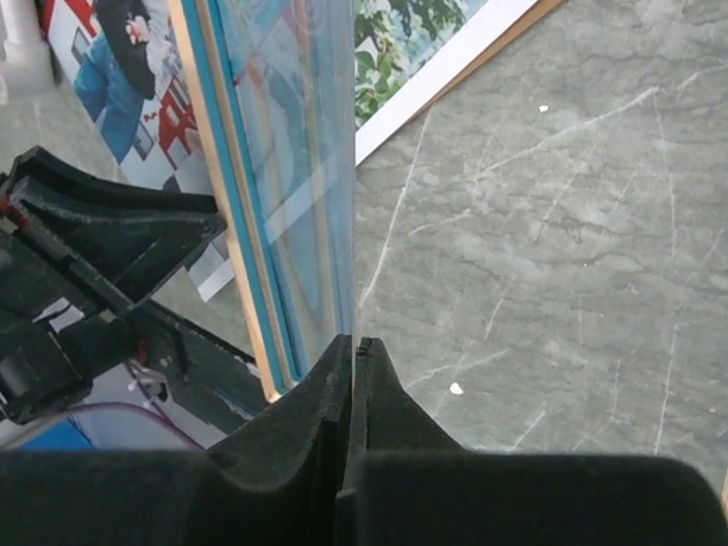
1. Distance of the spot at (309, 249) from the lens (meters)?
I'd say 0.401 meters.
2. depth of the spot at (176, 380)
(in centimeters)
It's 64.3 centimeters away.
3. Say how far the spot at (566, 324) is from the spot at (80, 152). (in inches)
Just about 19.0 inches.
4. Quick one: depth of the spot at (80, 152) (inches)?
I'd estimate 22.7 inches.
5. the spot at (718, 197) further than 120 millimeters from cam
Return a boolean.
True
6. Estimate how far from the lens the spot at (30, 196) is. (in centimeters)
That's 34.4 centimeters.
